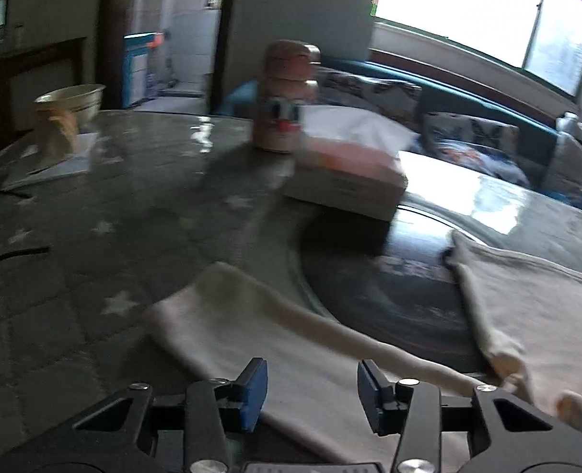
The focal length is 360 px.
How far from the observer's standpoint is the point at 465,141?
174.8 centimetres

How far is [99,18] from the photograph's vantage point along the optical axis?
1680mm

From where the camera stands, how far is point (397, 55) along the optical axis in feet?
6.51

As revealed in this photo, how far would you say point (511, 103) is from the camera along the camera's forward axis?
6.781 ft

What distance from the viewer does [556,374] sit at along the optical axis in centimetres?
20.7

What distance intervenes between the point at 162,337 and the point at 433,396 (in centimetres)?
16.0

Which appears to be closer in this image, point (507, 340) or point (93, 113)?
point (507, 340)

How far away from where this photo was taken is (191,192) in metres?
0.36

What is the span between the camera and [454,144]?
167.2 centimetres

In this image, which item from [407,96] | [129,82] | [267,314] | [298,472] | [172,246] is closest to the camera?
[298,472]

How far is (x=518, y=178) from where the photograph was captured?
5.365 ft

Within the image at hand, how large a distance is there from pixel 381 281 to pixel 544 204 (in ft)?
1.63

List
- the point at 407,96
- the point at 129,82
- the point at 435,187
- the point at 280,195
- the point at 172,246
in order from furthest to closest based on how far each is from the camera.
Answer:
the point at 129,82 > the point at 407,96 > the point at 435,187 > the point at 280,195 > the point at 172,246

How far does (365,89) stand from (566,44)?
7.478 feet

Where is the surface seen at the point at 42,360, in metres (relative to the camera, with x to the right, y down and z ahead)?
(-0.154, 0.070, 0.170)

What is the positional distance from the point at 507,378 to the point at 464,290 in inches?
4.15

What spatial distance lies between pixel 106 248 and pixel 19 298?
85mm

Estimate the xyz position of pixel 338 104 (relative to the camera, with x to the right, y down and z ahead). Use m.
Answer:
(0.229, -0.666, 1.693)

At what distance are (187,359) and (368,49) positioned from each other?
203.5cm

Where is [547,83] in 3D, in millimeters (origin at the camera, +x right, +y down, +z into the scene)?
(2167, -1419, 2300)

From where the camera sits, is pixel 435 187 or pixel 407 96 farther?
pixel 407 96

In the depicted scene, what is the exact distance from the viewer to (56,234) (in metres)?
0.27
